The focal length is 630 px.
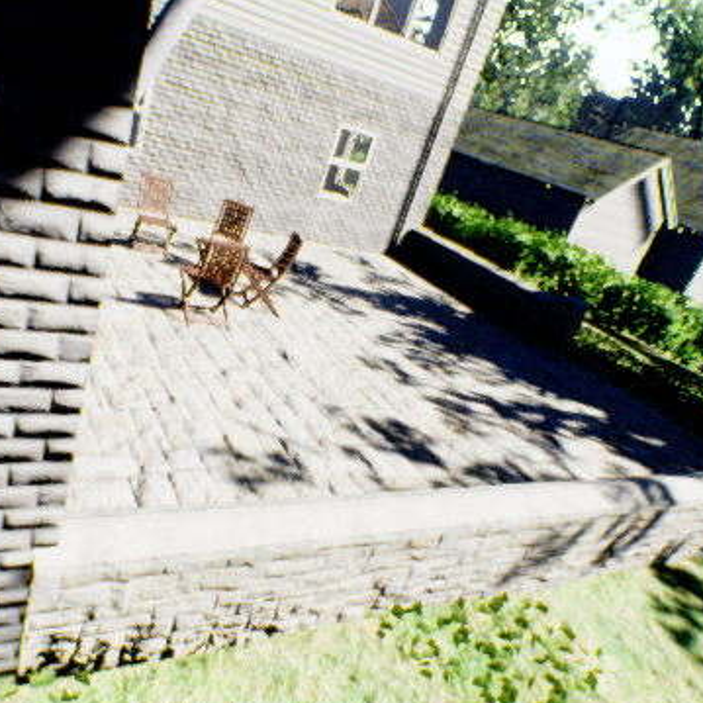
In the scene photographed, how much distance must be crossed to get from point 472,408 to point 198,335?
3595mm

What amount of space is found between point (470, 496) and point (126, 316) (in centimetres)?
476

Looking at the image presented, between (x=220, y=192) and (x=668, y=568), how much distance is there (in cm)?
1020

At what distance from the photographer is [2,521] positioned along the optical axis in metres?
2.44

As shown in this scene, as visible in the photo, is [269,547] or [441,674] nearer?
[269,547]

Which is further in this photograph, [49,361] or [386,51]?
[386,51]

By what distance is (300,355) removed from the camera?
312 inches

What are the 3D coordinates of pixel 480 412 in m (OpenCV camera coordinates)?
(1.60, 0.80, 8.19)

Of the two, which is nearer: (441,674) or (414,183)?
(441,674)

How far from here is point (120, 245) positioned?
378 inches

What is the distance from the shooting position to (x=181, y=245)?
10710 mm

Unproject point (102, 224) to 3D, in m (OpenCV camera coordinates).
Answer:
(-0.87, -0.44, 2.13)

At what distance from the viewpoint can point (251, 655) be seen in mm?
3521

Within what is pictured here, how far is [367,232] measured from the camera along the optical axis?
15151 millimetres

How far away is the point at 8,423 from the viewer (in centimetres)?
227

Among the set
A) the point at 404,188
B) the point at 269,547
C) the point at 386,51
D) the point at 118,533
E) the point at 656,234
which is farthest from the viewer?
the point at 656,234

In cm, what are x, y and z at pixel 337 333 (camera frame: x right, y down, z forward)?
(-24, -24, 916)

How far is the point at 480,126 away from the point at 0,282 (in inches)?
1327

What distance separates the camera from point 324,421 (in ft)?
21.2

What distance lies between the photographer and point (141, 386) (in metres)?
5.84

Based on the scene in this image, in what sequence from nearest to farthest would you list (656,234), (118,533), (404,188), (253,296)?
(118,533), (253,296), (404,188), (656,234)

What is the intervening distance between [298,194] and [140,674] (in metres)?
11.8

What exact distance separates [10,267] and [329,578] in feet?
8.41
